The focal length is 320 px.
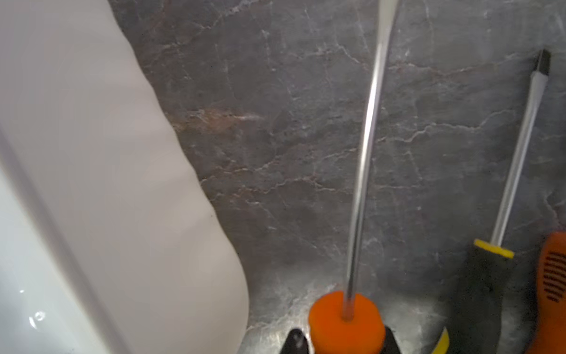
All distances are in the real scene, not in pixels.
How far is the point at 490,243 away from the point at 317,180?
0.074 metres

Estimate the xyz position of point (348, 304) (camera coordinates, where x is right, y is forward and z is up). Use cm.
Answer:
(1.7, 8.1, -3.0)

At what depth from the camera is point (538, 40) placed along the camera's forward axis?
0.365ft

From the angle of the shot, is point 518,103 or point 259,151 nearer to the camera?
point 518,103

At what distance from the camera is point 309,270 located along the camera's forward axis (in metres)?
0.145

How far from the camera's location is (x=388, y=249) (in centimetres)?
13.3

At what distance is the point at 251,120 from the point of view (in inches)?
6.02

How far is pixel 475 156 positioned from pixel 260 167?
9.4 cm

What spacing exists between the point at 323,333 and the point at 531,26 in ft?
0.433

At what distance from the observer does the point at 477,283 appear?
0.354ft

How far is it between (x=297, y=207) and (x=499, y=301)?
0.087 m

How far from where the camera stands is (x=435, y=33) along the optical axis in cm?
12.4

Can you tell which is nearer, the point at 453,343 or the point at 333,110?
the point at 453,343

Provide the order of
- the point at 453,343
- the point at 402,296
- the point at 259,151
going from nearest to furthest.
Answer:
the point at 453,343
the point at 402,296
the point at 259,151

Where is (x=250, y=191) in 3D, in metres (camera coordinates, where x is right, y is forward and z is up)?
(-0.014, 0.154, -0.006)

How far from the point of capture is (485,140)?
4.67 inches

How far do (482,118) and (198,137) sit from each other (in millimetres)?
129

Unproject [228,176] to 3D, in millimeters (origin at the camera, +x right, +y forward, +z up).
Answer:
(-24, 157, 0)

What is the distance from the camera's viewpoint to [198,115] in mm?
162

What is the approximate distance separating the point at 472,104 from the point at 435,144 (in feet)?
0.070

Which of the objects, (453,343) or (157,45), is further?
(157,45)

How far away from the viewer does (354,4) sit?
13.5 centimetres

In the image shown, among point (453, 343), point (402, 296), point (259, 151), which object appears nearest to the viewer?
point (453, 343)
